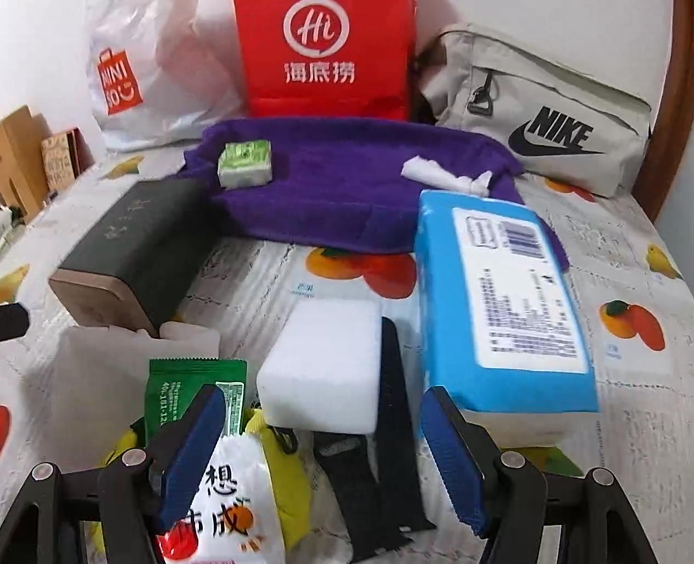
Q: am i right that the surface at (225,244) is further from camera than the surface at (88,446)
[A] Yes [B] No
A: A
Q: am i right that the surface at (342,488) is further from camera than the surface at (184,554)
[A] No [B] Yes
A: B
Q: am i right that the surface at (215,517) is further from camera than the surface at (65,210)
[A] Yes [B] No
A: B
